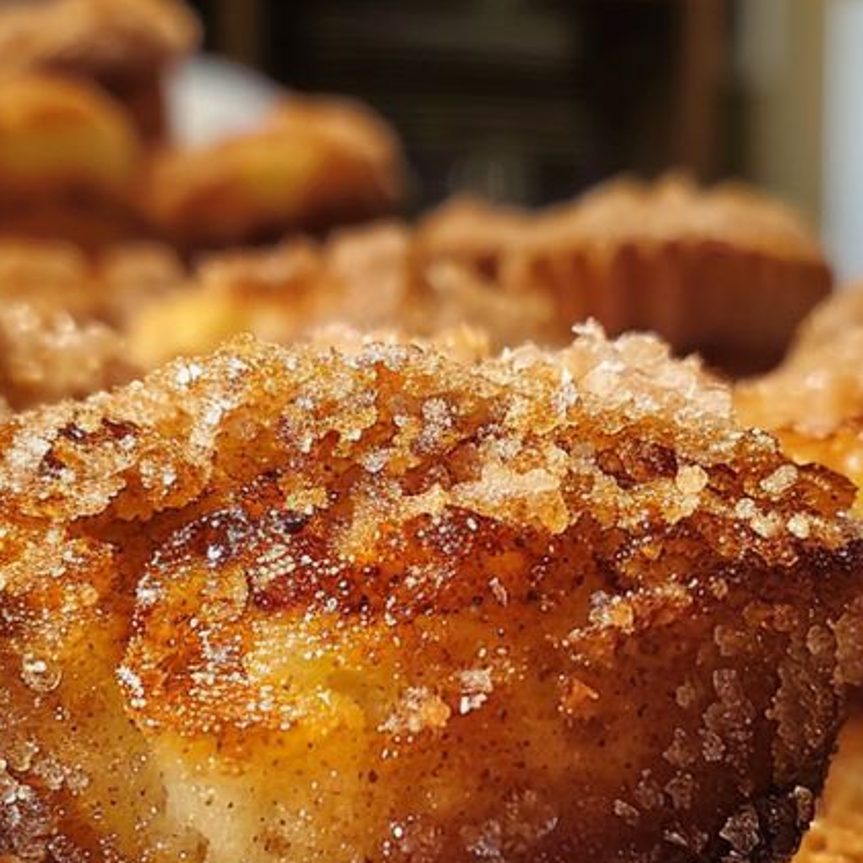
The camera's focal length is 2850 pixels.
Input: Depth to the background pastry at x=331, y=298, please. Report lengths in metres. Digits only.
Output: 0.361
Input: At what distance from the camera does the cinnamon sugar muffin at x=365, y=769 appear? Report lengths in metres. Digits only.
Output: 0.199
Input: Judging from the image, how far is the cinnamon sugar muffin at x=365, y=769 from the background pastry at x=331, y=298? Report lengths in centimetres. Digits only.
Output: 17.0
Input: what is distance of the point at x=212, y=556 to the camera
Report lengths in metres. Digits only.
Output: 0.207
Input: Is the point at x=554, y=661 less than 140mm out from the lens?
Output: no
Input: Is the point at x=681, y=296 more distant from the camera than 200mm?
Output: yes
